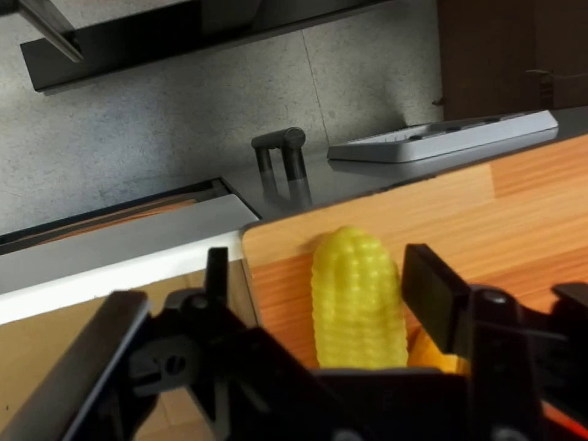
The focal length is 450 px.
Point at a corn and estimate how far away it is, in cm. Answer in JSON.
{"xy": [356, 286], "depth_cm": 15.9}
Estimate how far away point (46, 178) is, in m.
0.776
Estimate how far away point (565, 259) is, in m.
0.202
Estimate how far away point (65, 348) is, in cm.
27.8
